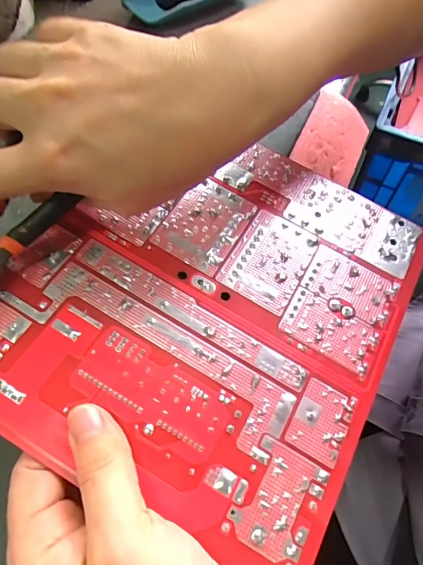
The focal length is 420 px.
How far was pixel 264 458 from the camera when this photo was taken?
0.600 ft

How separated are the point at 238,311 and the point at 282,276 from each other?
30 mm

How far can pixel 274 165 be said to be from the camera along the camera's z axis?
0.249 metres

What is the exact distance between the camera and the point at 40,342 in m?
0.192

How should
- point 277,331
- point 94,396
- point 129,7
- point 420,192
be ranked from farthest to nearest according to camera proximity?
point 420,192, point 129,7, point 277,331, point 94,396

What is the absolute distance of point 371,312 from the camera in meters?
0.216

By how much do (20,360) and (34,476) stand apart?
47 millimetres

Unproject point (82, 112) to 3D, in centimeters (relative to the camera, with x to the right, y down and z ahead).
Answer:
(-5.1, -6.7, 16.4)

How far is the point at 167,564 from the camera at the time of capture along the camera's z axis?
5.66 inches

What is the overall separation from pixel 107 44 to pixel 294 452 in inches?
7.42

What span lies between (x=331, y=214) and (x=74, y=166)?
143 millimetres

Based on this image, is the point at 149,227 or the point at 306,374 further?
the point at 149,227

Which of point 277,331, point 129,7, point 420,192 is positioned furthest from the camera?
point 420,192

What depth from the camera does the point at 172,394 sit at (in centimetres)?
18.9

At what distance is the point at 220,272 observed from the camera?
0.712ft

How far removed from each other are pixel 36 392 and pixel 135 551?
7.5 cm

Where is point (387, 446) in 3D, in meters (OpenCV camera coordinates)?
(0.141, 0.131, 0.340)

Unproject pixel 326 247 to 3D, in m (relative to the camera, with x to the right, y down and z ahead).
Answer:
(0.063, -0.019, 0.229)

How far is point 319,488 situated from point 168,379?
7.8 centimetres

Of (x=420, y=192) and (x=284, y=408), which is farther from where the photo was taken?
(x=420, y=192)

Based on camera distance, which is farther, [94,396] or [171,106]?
[94,396]

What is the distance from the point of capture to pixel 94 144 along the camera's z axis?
0.167 metres

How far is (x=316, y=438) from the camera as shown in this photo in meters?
0.188
